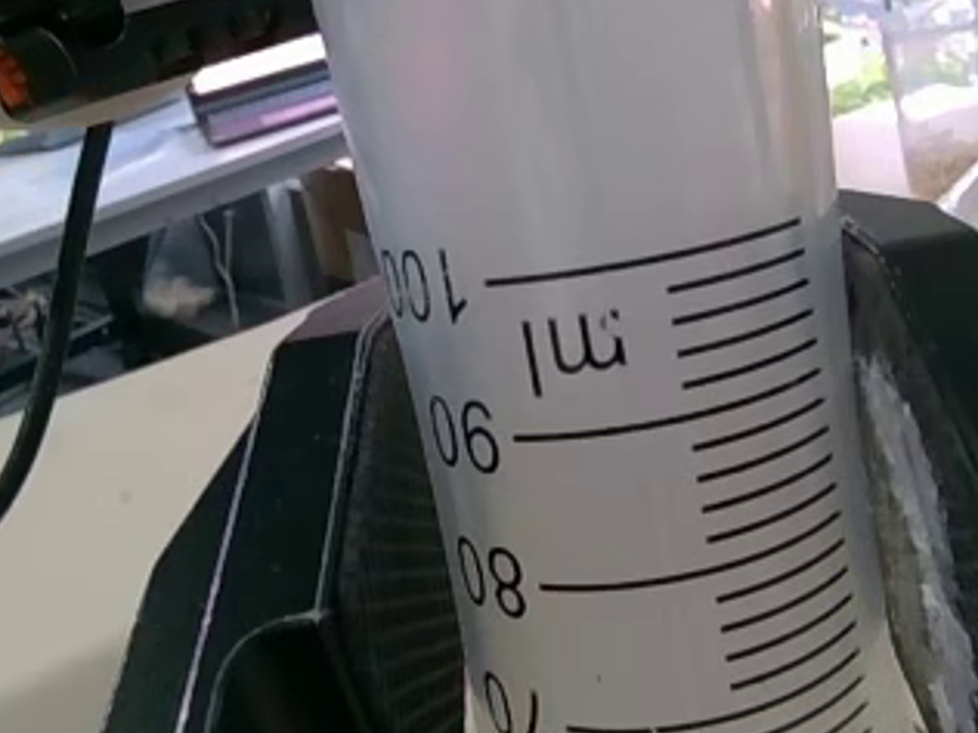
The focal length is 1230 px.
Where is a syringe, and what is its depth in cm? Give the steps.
Location: (611, 415)
Opposite edges: (388, 295), (836, 199)
Size in the image = sqrt((836 - 388)^2 + (295 - 199)^2) = 458 px
True size ≈ 3.1 cm
Depth = focal length * true size / size in the image = 1230 * 3.1 / 458 = 8.3 cm
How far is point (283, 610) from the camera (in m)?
0.063
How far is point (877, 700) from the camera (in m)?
0.089
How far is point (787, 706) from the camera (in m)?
0.083
